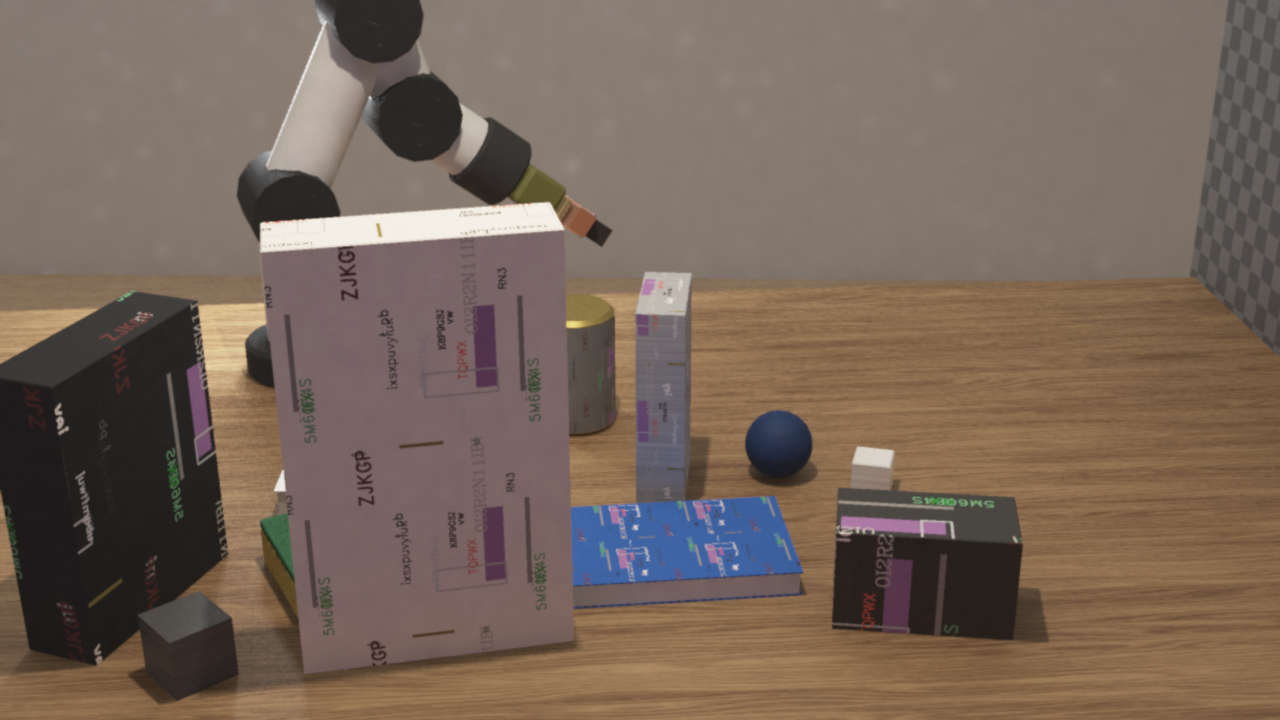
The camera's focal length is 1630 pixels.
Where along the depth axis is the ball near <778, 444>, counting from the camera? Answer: 134.1 centimeters
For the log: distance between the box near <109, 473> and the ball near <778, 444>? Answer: 52.9 centimeters
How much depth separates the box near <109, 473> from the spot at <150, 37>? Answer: 310.9 centimeters
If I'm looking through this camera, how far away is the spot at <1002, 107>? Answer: 422.4 centimeters
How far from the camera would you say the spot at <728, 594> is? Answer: 119.9 centimeters
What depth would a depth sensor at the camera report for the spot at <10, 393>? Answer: 105.4 centimeters
